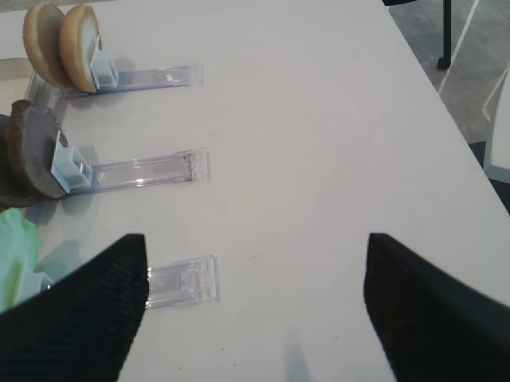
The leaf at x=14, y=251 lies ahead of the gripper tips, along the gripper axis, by 128 mm.
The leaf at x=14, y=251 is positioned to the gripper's left.
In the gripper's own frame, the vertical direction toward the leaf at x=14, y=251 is down.
